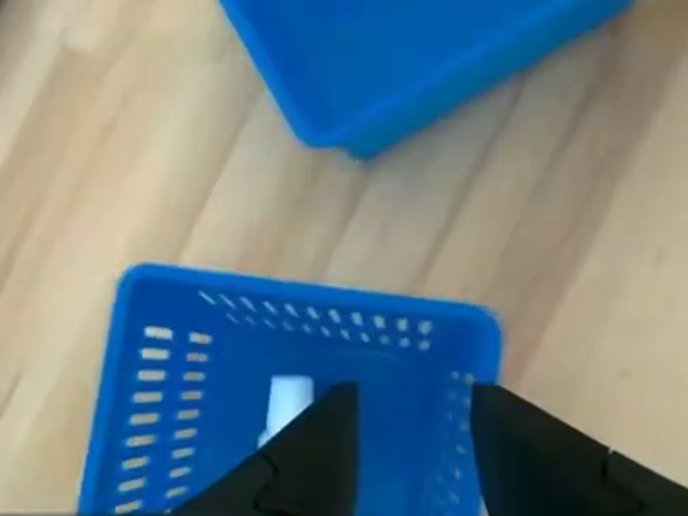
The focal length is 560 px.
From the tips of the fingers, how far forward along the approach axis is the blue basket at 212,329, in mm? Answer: Something like 93 mm.
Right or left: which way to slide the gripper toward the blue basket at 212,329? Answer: Should be left.
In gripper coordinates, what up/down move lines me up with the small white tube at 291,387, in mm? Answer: It's 35 mm down.
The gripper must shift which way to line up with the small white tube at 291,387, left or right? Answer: It's left for the small white tube at 291,387.
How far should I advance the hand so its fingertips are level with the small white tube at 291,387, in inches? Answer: 3.0 in ahead.
